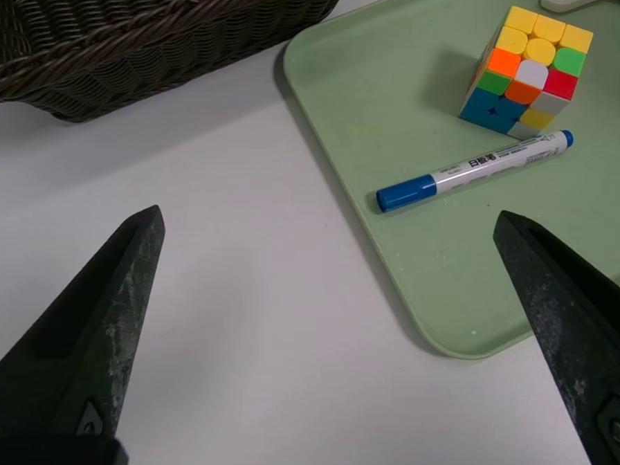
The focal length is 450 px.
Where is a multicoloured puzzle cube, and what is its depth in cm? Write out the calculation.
Position in the image: (526, 77)
Edge pixels: (481, 58), (574, 93)
Size in the image = sqrt((574 - 481)^2 + (93 - 58)^2) = 99 px
Physical size ≈ 5.9 cm
Depth = focal length * physical size / size in the image = 450 * 5.9 / 99 = 26.8 cm
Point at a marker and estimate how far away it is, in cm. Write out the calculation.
Position in the image: (544, 146)
Edge pixels: (377, 202), (572, 137)
Size in the image = sqrt((572 - 377)^2 + (202 - 137)^2) = 206 px
Physical size ≈ 14.5 cm
Depth = focal length * physical size / size in the image = 450 * 14.5 / 206 = 31.7 cm
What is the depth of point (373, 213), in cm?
31.0
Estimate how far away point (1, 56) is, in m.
0.303
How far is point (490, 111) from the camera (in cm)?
30.9
